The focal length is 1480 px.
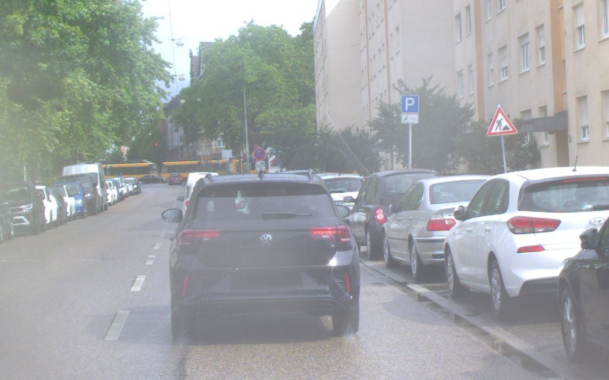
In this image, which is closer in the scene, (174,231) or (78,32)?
(174,231)

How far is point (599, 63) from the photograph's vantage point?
4365cm

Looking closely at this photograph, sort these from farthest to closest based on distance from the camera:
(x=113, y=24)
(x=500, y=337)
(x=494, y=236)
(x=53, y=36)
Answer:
(x=113, y=24) > (x=53, y=36) > (x=494, y=236) > (x=500, y=337)

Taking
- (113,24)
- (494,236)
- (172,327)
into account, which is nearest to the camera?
(172,327)

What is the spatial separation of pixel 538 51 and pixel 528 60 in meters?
0.96

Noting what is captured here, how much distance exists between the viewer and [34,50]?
4331cm

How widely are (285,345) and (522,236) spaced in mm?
2726

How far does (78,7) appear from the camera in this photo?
4348 cm

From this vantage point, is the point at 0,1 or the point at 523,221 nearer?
the point at 523,221

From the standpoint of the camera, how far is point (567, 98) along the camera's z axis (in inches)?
1920

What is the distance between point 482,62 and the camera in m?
69.1

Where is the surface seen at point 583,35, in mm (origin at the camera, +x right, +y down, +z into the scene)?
(8585, -4731, 45548)

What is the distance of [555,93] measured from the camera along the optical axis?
167ft

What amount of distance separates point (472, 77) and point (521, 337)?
200 feet

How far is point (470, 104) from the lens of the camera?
60343 millimetres

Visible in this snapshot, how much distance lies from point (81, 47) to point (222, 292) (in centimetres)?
3303

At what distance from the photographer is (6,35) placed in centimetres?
4382

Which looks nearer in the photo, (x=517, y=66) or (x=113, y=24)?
(x=113, y=24)

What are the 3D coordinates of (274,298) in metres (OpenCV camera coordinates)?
(-0.26, 0.94, 12.83)

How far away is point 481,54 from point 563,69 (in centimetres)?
2045

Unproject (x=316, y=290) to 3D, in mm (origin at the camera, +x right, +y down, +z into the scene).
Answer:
(108, 871, 12839)

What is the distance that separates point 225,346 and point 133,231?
1.34m

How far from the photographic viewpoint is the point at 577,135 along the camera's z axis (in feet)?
160
